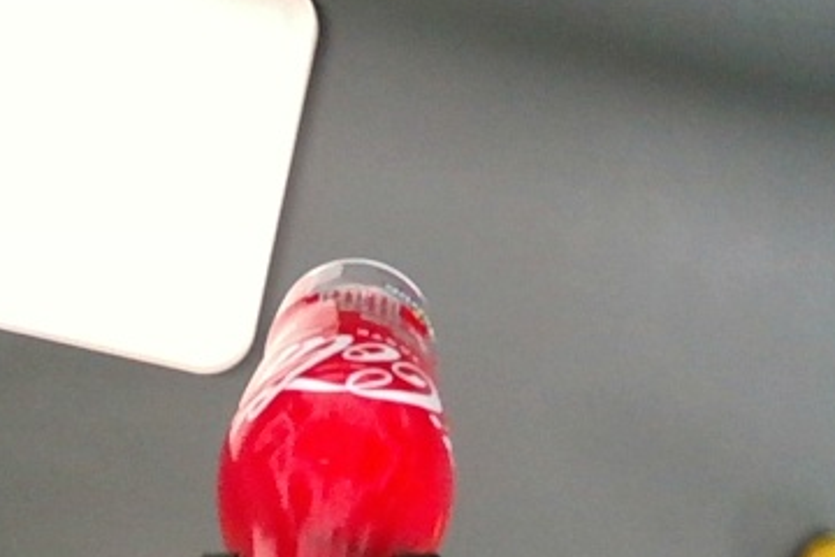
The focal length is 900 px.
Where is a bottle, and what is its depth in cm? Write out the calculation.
Pixel: (332, 481)
Endpoints: (223, 540), (436, 548)
Size in the image = sqrt((436 - 223)^2 + (548 - 540)^2) = 213 px
Physical size ≈ 3.9 cm
Depth = focal length * physical size / size in the image = 900 * 3.9 / 213 = 16.5 cm
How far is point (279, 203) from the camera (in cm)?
60.3
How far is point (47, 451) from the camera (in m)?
0.624
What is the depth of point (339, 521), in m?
0.153
